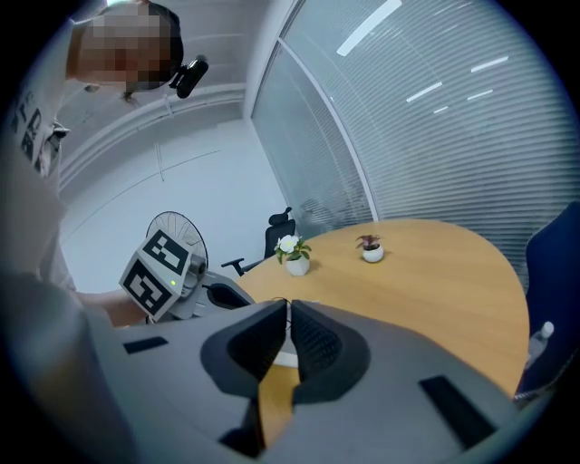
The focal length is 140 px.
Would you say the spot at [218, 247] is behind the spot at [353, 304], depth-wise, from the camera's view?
Yes.
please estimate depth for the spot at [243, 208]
That's 1.64 m.
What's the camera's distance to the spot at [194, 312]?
Around 0.13 m.
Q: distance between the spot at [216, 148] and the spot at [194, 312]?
My estimate is 2.10 m.
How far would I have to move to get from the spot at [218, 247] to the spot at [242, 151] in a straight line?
~1.32 m
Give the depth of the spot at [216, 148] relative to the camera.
Roughly 1.54 m.
